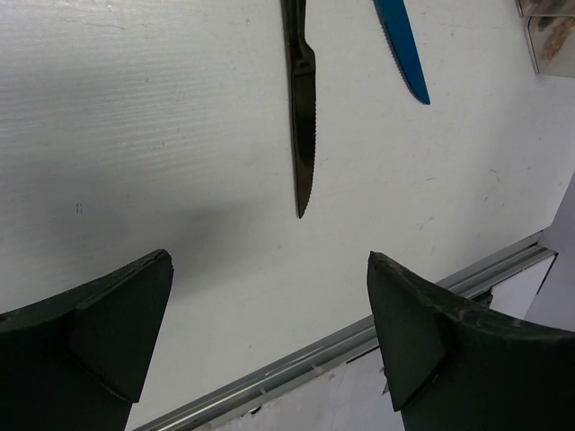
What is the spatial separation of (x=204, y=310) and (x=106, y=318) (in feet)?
0.587

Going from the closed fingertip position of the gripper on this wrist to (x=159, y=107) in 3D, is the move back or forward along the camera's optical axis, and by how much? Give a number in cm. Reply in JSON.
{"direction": "forward", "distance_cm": 4.0}

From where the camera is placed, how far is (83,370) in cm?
8.4

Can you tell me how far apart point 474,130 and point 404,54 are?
0.143 meters

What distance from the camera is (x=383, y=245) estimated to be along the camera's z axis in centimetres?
35.4

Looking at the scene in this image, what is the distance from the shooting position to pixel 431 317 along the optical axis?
0.275 feet

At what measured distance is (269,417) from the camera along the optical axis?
37.6 centimetres

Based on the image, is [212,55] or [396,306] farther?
[212,55]

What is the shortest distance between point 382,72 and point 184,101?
149 millimetres

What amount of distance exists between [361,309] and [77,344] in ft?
1.114

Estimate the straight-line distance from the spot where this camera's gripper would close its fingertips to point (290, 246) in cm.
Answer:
13.8

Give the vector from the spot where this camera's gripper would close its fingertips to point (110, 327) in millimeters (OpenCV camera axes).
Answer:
(-42, 13, -52)

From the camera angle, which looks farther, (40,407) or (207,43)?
(207,43)

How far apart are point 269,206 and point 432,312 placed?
0.183 m

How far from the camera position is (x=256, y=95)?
0.216m

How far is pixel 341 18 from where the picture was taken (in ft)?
0.730

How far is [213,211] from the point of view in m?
0.235

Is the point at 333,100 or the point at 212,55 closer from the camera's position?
the point at 212,55

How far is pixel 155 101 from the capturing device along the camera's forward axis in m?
0.188

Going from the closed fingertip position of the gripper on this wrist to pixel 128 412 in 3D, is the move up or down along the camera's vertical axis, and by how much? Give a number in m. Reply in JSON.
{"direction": "down", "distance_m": 0.044}

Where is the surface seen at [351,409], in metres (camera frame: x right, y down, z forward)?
(0.096, 0.257, 0.473)

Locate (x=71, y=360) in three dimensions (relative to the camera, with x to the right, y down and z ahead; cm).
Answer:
(-4.8, 3.2, 8.0)

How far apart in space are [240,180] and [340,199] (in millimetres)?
96

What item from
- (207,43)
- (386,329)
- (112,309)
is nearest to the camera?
(112,309)

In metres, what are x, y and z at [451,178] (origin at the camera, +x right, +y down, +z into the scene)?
(0.177, -0.042, 0.365)

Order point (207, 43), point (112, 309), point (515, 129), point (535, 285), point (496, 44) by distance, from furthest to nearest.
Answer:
point (535, 285) → point (515, 129) → point (496, 44) → point (207, 43) → point (112, 309)

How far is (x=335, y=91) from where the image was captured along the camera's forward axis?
244mm
